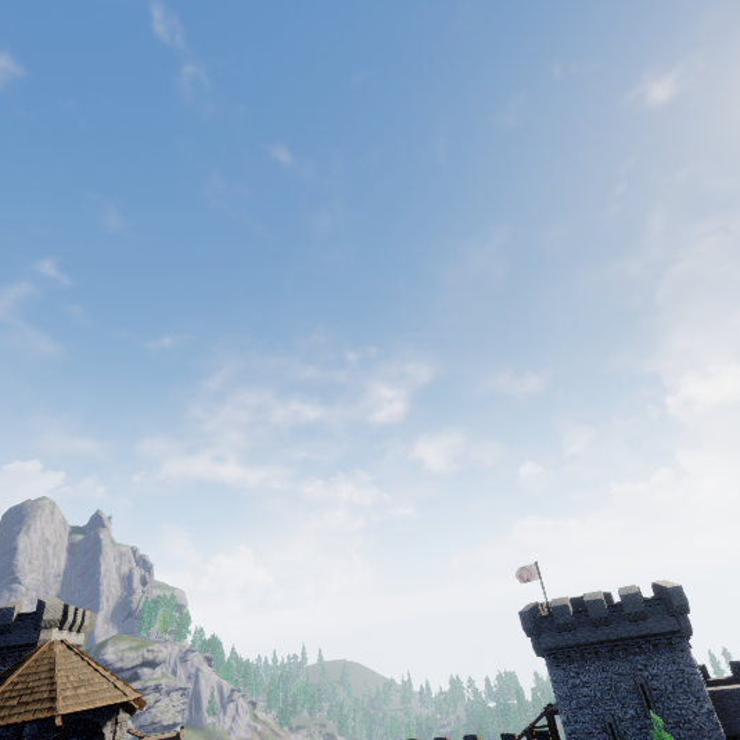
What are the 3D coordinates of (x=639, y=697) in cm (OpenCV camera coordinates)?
(1882, 2298, 2861)

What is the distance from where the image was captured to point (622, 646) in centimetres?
2997

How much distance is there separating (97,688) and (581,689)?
3154 centimetres

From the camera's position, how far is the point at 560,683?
3120cm

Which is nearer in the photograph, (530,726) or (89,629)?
(530,726)

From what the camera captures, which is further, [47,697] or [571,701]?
[571,701]

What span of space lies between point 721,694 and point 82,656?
127 ft

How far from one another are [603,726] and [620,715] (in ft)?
4.66

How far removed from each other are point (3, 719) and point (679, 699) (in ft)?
120

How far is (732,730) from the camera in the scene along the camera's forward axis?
2723cm

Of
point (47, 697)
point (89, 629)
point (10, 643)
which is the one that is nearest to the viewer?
point (47, 697)

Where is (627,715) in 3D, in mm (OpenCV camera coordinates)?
(17918, 24181, 28554)

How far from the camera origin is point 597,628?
31029 millimetres

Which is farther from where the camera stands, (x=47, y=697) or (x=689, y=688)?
(x=689, y=688)

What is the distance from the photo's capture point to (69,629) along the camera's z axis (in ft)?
128

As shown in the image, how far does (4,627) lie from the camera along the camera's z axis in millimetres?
34181

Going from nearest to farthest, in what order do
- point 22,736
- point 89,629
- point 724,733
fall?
1. point 22,736
2. point 724,733
3. point 89,629

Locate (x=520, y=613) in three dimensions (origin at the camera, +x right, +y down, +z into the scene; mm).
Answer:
(12311, 19938, 34190)

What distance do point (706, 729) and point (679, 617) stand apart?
6.49 metres

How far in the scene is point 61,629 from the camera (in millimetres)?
37059

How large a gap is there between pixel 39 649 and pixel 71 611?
89.7 ft

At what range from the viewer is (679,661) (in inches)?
1115

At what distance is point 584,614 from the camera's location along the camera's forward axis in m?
31.8
